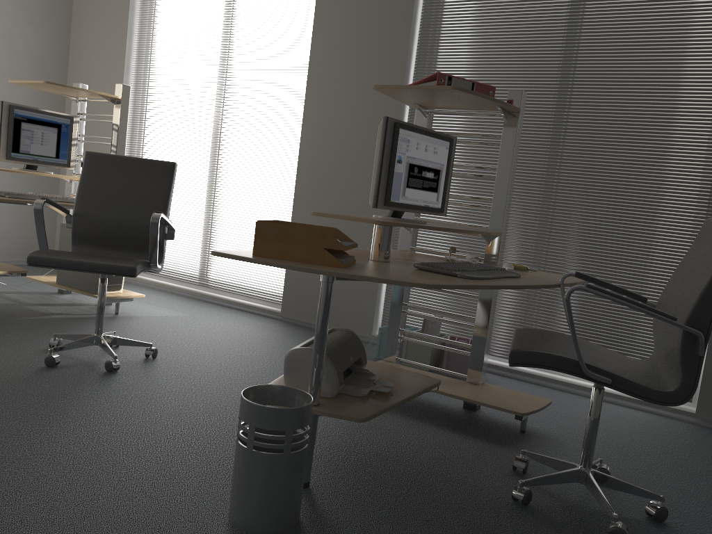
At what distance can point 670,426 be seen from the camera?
3198 millimetres

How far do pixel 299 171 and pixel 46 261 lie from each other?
215 cm

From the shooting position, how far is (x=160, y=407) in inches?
102

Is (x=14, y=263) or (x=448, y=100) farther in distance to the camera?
(x=14, y=263)

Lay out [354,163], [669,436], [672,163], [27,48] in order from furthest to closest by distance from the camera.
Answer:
[27,48]
[354,163]
[672,163]
[669,436]

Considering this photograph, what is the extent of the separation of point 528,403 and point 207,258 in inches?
124

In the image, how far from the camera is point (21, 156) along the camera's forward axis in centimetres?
400

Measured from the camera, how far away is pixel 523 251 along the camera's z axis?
12.5 feet

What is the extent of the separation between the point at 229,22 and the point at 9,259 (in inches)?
117

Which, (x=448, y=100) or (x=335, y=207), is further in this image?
(x=335, y=207)

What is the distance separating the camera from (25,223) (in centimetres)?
576

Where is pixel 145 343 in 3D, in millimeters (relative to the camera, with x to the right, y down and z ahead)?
(-1105, 404, 3240)

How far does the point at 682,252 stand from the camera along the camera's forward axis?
339 cm

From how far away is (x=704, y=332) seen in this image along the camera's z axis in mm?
1823

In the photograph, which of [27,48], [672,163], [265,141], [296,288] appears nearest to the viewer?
[672,163]

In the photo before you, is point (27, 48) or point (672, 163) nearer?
point (672, 163)

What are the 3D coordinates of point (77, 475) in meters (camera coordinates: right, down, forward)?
(-0.87, 0.65, 1.92)

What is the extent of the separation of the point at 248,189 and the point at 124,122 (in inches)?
43.8

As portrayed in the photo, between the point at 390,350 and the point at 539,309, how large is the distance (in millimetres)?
1096

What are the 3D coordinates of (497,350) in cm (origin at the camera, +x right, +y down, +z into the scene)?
(90, 53, 392)

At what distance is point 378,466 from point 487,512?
1.42 ft

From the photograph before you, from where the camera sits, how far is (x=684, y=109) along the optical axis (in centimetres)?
337

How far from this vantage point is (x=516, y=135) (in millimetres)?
2903
